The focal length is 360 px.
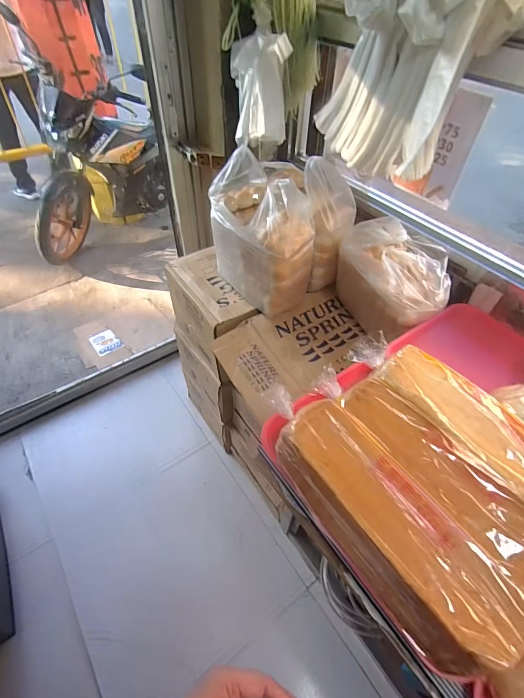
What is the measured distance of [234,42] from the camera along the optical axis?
2.613 feet

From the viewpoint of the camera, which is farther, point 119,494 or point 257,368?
point 119,494

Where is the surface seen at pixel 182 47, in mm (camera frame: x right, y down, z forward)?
(-200, -765, 906)

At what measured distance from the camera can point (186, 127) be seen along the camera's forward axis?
1040mm

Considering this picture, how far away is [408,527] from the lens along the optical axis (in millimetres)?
423

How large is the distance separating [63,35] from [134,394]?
171.4cm

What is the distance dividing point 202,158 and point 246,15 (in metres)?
0.332

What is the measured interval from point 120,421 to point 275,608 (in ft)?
2.769

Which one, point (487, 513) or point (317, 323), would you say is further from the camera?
point (317, 323)

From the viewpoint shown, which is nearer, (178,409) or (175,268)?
(175,268)

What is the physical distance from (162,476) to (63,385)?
0.622m

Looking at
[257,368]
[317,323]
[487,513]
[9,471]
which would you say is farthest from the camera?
[9,471]

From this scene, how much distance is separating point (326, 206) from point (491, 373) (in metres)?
0.495

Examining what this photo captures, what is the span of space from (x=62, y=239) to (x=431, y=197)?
1.918 metres

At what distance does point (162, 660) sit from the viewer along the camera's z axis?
975mm

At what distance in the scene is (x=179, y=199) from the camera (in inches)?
46.62

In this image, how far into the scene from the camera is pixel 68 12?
163.4 cm

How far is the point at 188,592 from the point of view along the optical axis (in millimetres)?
1085

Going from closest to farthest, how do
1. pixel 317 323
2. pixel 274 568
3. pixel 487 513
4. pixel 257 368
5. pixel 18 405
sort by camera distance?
pixel 487 513 → pixel 257 368 → pixel 317 323 → pixel 274 568 → pixel 18 405

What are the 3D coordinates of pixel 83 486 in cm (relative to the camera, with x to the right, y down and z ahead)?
(-62.2, 48.3, 125.1)

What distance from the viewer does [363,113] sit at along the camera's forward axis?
0.654 m

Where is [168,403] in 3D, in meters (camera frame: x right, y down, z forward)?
(-0.386, 0.224, 1.470)

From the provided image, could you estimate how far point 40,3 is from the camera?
5.183 ft
